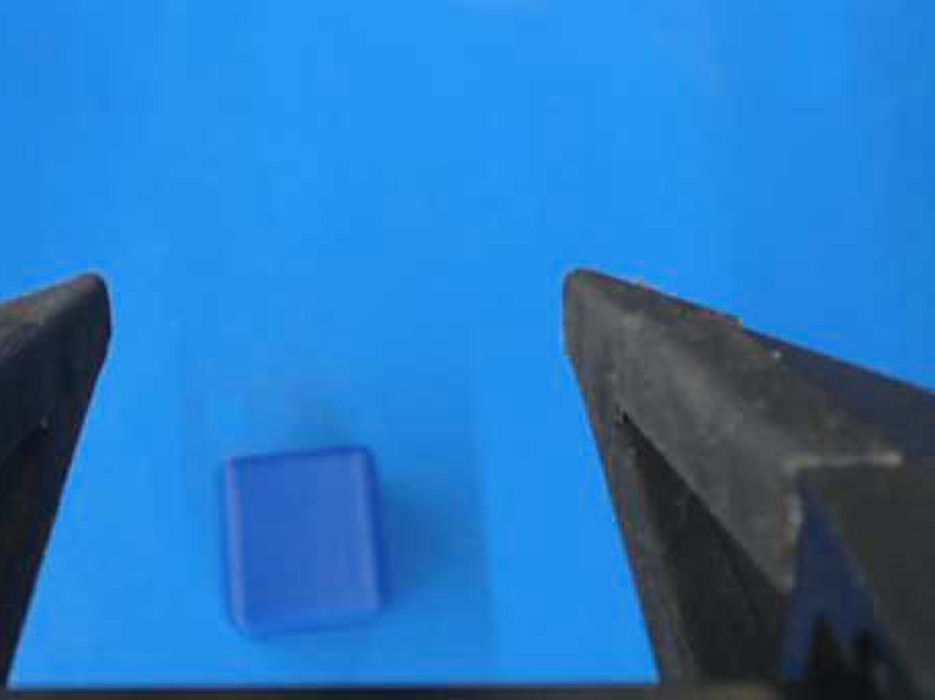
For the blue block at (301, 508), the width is 3.7 centimetres.
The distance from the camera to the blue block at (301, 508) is 32.2 centimetres.
